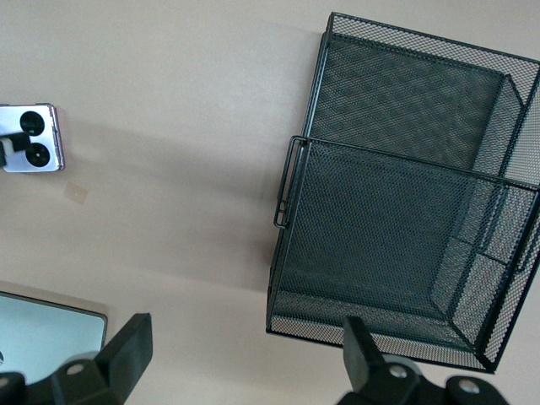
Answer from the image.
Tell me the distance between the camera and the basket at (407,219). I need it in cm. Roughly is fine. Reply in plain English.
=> About 46 cm from the camera.
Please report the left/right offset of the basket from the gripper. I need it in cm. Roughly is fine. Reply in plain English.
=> Around 20 cm right.
